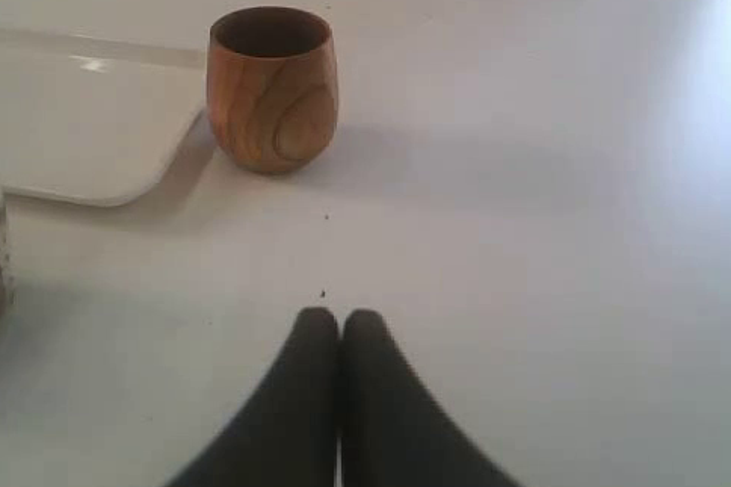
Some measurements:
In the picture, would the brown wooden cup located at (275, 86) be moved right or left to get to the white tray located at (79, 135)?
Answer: left
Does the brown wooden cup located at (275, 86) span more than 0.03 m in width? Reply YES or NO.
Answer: YES
